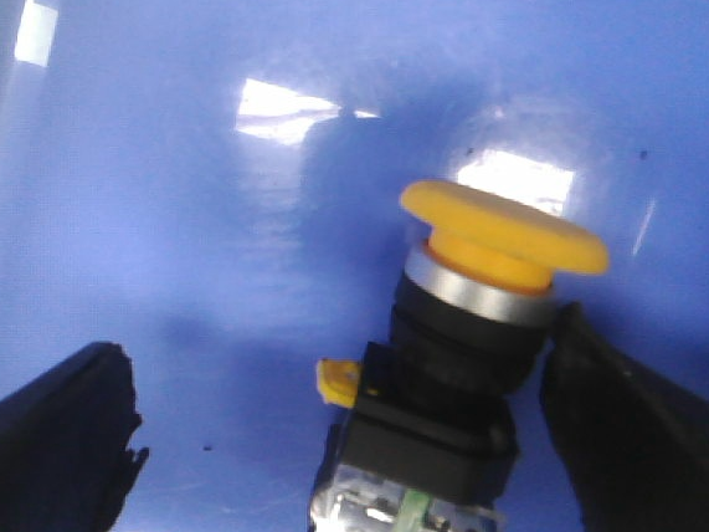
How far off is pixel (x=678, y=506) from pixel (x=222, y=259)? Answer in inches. About 3.9 in.
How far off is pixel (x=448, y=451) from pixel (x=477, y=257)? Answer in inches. About 1.4 in.
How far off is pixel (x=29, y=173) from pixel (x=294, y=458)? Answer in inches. About 3.6 in.
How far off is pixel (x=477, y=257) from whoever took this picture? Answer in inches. It's about 4.2 in away.
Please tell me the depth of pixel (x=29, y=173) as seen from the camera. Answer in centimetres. Its depth is about 14.2 cm.
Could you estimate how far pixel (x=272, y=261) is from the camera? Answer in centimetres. It's 14.0 cm away.
